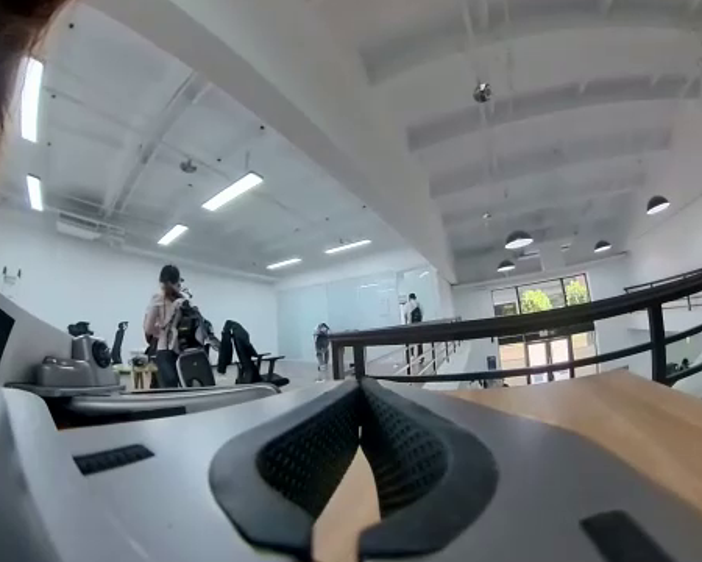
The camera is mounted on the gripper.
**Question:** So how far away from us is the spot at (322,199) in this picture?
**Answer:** 4.663 m

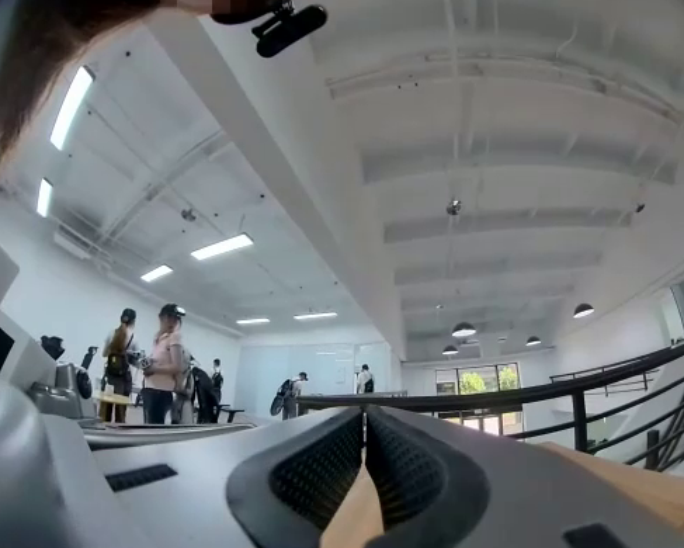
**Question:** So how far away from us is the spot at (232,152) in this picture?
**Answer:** 2.569 m

